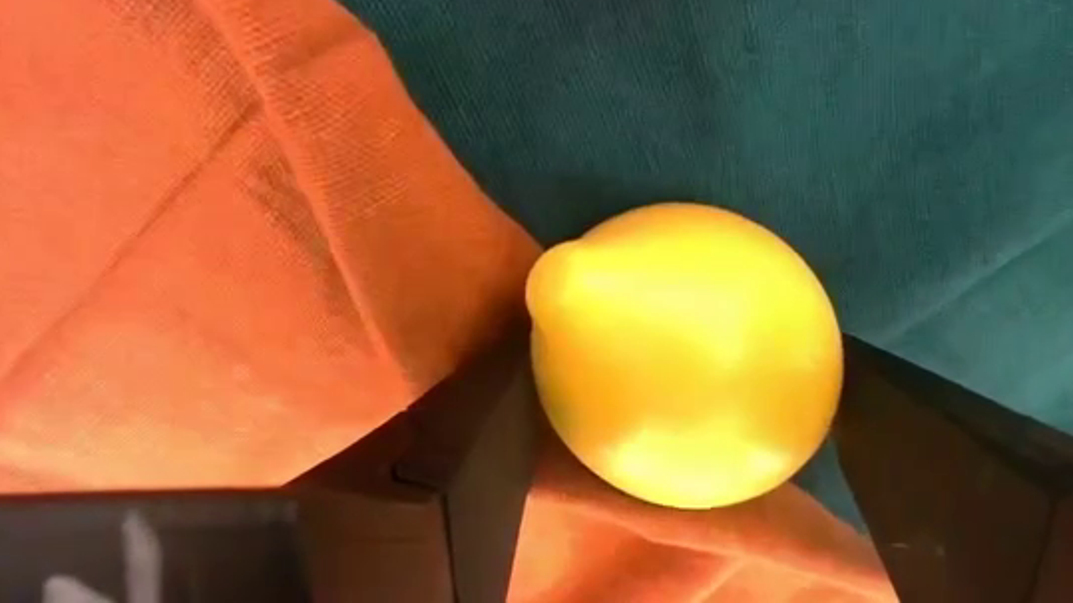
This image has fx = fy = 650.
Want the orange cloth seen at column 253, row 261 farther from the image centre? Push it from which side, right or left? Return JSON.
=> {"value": "right"}
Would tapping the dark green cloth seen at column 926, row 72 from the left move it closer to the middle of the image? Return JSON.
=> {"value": "no"}
